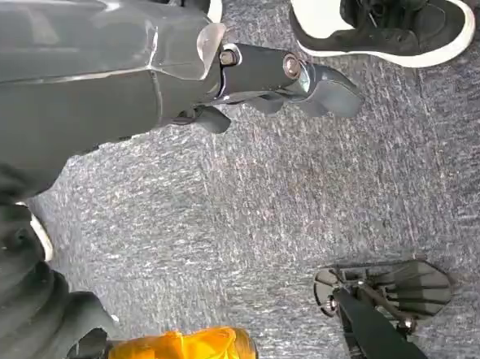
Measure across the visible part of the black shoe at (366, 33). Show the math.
True span ~ 26.5 cm
Edges: (294, 33), (473, 33)
Apparent span = 473 - 294 = 179 px
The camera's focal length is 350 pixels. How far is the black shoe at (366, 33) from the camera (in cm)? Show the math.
Depth = focal length * true span / apparent span = 350 * 26.5 / 179 = 51.8 cm
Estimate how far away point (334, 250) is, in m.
0.649
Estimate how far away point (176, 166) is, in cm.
81.6
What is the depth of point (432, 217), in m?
0.563
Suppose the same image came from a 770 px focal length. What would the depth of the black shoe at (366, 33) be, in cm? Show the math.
Depth = focal length * true span / apparent span = 770 * 26.5 / 179 = 114.0 cm
